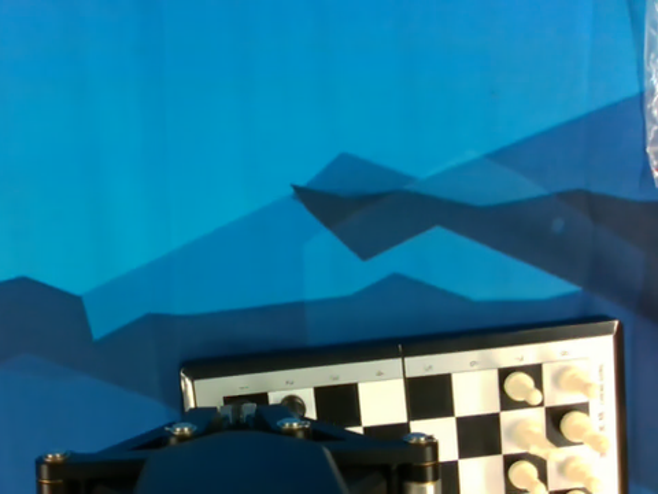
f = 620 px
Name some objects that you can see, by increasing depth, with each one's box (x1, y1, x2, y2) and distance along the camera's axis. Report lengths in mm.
- black chess piece: [281, 395, 307, 417], 308 mm
- white chess piece: [504, 372, 543, 406], 308 mm
- white chess piece: [559, 410, 610, 456], 309 mm
- white chess piece: [557, 366, 599, 399], 310 mm
- black and white chessboard: [181, 321, 628, 494], 311 mm
- white chess piece: [563, 457, 602, 494], 313 mm
- white chess piece: [513, 419, 563, 461], 313 mm

